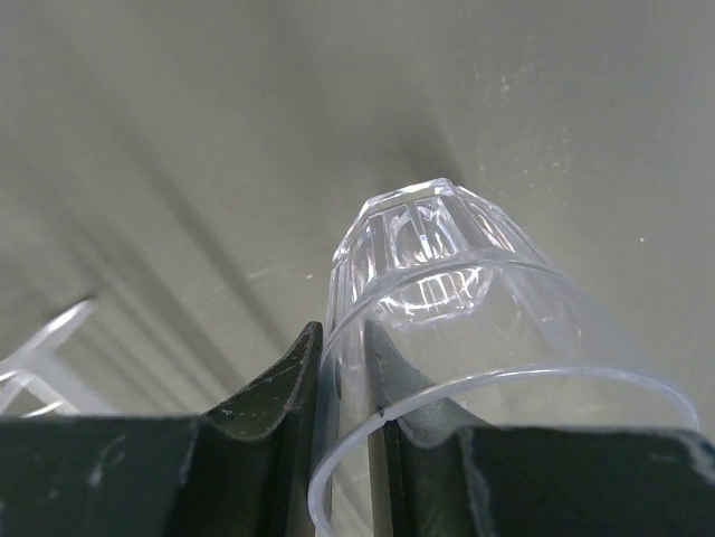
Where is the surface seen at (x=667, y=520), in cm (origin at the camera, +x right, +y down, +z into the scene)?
(2.1, 1.7, 3.0)

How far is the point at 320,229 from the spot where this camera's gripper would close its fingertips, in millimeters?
56

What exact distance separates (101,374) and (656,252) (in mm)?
282

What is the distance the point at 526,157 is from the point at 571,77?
0.03 meters

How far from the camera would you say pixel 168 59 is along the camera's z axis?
15.4cm

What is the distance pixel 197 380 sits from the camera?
0.24m

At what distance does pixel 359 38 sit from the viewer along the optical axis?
0.15 m

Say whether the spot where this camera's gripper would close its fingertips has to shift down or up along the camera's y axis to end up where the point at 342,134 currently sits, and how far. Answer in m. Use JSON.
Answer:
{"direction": "up", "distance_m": 0.072}

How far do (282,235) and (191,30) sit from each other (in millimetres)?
82

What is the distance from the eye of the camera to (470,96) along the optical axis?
0.521ft

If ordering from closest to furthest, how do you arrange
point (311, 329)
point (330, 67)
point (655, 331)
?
1. point (311, 329)
2. point (330, 67)
3. point (655, 331)

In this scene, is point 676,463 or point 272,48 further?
point 272,48

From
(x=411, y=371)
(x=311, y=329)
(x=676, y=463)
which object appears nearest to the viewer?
(x=676, y=463)

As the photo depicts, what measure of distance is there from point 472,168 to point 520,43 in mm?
46

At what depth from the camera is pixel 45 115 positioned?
0.16 m

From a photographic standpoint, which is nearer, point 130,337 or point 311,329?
point 311,329

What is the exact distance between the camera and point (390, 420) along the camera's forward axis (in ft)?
0.24

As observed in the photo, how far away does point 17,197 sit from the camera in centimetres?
18.2

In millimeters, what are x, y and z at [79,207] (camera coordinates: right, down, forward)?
(-118, -27, 184)

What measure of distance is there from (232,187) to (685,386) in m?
0.25

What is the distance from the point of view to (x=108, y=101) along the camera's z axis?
161 mm

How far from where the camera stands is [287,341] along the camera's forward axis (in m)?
0.22

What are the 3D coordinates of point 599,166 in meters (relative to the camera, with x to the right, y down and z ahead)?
(0.096, -0.042, 0.171)

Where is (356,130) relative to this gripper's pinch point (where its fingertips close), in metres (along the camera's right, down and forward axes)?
(0.004, -0.074, 0.017)

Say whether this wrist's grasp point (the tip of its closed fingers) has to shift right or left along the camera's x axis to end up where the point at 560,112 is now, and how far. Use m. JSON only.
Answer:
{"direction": "right", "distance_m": 0.079}

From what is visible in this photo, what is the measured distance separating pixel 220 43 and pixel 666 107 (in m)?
0.16
